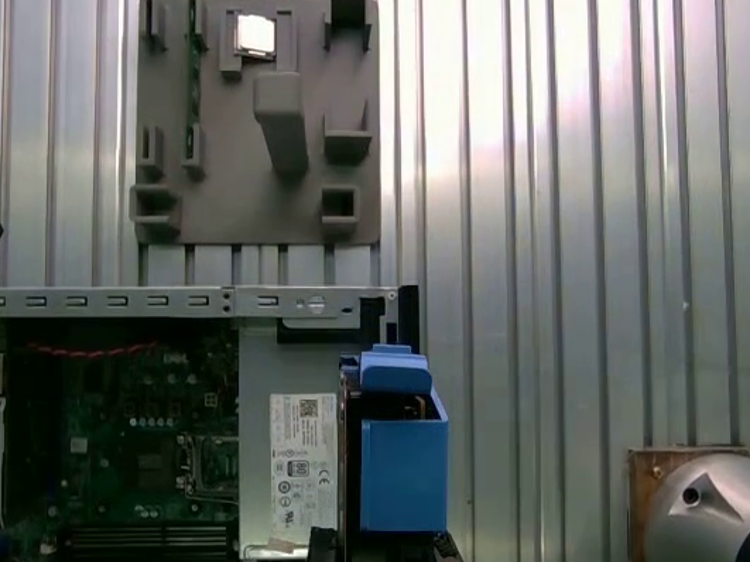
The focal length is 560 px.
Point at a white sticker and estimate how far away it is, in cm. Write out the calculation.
Pixel: (304, 420)
Opposite edges: (303, 394), (305, 542)
Apparent size = √((305 − 303)² + (542 − 394)²) = 148 px
True size ≈ 8.4 cm
Depth = focal length × true size / apparent size = 560 × 8.4 / 148 = 31.8 cm
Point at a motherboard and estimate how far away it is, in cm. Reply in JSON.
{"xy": [93, 485], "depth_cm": 44.8}
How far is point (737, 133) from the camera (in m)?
0.500
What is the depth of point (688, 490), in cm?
44.8
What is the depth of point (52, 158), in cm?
47.1
